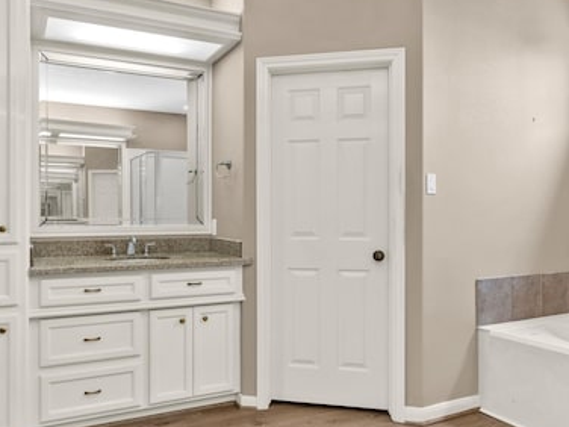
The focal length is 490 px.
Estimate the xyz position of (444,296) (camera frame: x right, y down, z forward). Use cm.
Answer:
(89, 47, 287)

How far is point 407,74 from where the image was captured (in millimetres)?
2807

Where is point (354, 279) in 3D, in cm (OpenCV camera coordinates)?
(40, 39, 290)

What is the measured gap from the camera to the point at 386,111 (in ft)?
9.40

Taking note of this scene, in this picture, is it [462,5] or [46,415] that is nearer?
[46,415]

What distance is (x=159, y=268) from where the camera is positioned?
2.65m

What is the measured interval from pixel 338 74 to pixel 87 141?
5.25 feet

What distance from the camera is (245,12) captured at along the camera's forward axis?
292 cm

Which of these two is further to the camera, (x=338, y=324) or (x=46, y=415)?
(x=338, y=324)

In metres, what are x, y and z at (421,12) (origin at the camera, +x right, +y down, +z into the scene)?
(0.73, -1.09, 2.80)

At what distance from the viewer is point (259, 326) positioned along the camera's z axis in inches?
113

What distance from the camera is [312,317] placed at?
2930 mm

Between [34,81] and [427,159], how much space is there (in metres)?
2.36

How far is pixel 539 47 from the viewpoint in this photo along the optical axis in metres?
3.30

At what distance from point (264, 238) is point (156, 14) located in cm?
144

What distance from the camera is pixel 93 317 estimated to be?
2465 mm

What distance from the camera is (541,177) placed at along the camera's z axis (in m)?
3.30

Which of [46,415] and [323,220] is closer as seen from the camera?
[46,415]

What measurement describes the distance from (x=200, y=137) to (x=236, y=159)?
0.49 metres

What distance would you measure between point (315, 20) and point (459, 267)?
1647mm

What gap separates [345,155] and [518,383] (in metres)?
1.58
